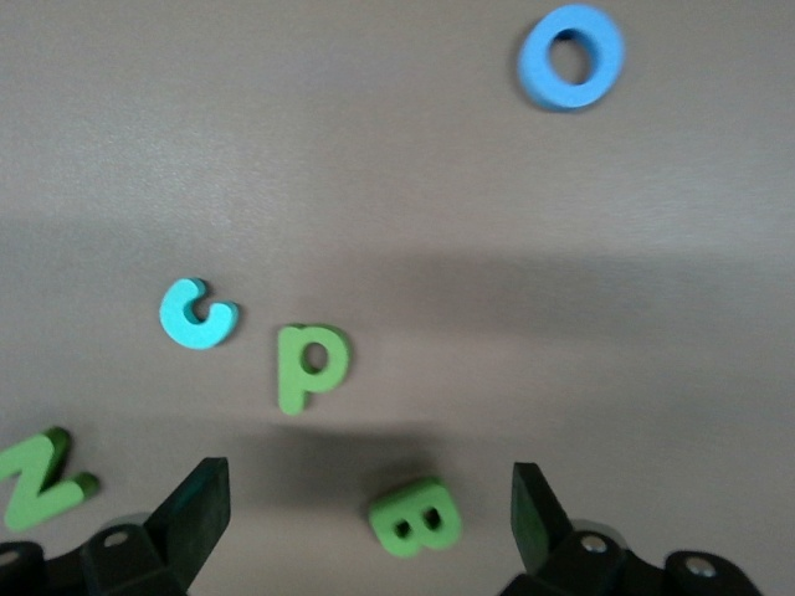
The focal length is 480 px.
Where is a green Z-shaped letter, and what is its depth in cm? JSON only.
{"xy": [34, 458], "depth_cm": 17.4}
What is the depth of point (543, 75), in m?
0.162
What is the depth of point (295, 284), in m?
0.176
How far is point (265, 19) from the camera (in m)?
0.163
